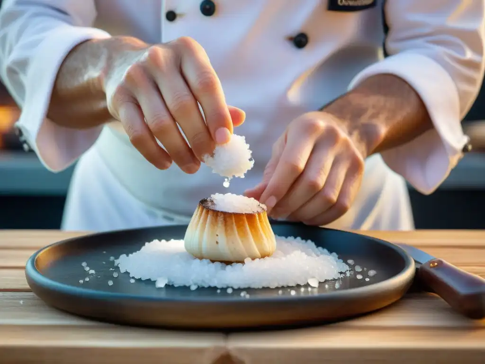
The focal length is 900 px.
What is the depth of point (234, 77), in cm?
118.5
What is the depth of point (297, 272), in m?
0.824
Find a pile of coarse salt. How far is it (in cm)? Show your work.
Pixel: (233, 275)
Opposite edges: (115, 263), (347, 267)
Apparent size = sqrt((347 - 115)^2 + (267 - 263)^2) = 232 px
True size ≈ 21.9 cm
Depth = focal length * true size / apparent size = 900 * 21.9 / 232 = 85.0 cm
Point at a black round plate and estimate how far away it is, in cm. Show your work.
Pixel: (211, 304)
Opposite edges: (28, 280), (409, 283)
Apparent size = sqrt((409 - 28)^2 + (283 - 280)^2) = 381 px
True size ≈ 32.4 cm
Depth = focal length * true size / apparent size = 900 * 32.4 / 381 = 76.5 cm
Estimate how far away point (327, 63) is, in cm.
122.5
